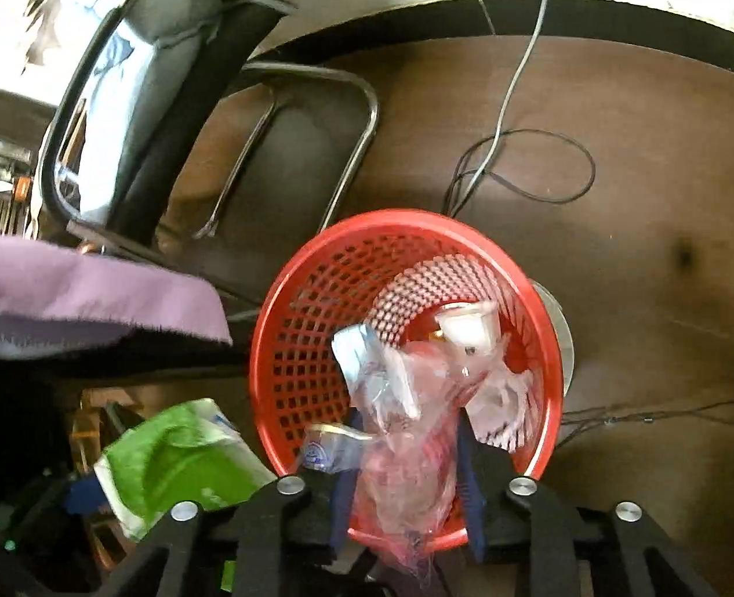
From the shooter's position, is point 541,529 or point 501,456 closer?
point 541,529

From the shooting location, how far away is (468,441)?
9.6 cm

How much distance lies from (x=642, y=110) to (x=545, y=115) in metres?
0.20

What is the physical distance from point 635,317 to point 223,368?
1.892ft

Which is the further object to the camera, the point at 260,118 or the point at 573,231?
the point at 260,118

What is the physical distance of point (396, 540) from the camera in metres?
0.10

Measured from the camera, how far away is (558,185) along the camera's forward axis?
1.762 ft

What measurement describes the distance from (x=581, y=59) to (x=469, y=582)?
109.7 cm

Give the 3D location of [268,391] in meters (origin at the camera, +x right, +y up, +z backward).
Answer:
(-0.074, -0.067, -0.252)

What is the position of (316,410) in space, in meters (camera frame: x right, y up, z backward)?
(-0.043, -0.092, -0.285)

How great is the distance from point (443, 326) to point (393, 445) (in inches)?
7.81

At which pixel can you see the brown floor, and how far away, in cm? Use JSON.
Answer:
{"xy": [665, 195], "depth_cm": 43.2}

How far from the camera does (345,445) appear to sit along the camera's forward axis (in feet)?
0.31

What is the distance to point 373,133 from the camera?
738 mm

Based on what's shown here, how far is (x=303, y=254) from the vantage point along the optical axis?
0.23 metres

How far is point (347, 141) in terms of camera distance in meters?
0.79

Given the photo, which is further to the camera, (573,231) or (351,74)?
(351,74)

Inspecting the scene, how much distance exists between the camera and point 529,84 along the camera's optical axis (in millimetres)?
577

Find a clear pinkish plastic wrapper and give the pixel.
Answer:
(410, 456)
